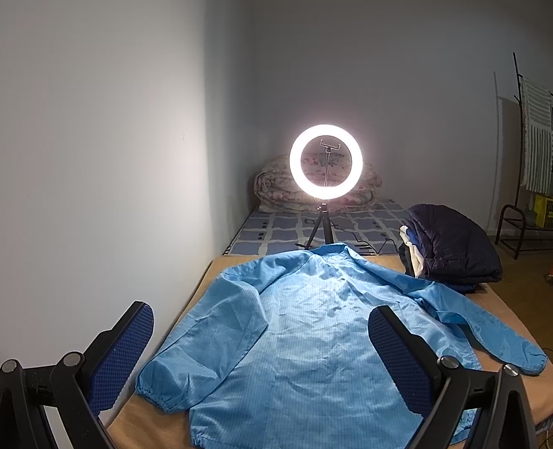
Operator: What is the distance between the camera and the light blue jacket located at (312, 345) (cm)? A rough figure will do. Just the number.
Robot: 51
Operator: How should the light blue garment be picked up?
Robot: Pinch a layer of the fabric gently, such as at a sleeve end, and lift it slowly so it doesn't snag.
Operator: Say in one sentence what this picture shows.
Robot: A light blue long-sleeved garment is spread out on a tan surface between two gripper jaws, with a lit ring light behind it.
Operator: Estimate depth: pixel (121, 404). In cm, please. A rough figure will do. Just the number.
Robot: 34
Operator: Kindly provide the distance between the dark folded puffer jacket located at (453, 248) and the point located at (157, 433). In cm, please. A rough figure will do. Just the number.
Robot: 84
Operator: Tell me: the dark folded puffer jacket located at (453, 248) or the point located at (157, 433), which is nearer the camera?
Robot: point located at (157, 433)
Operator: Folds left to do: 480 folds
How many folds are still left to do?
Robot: 480 folds
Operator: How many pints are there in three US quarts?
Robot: There are six US pints in three US quarts.
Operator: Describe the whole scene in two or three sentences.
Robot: A light blue garment lies with its sleeves spread on a tan surface, and a dark padded bundle sits near its right sleeve. Behind it are a glowing ring light on a tripod and a patterned bed-like surface with rolled-up bedding. Plain pale walls surround the area, and a metal rack stands at the right.
